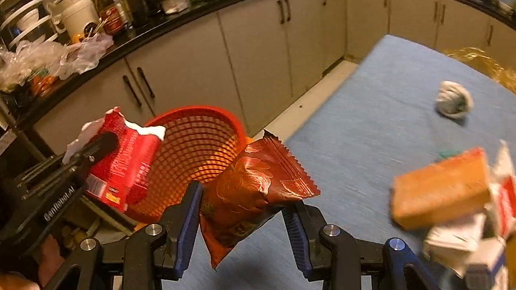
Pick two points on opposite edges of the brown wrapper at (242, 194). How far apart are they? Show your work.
True span: about 3.1 cm
Edges: (224, 169), (263, 224)
Span in pixels = sqrt((263 - 224)^2 + (224 - 169)^2) = 67 px
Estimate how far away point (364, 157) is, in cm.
23.5
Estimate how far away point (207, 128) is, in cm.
37.6
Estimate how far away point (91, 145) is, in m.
0.170
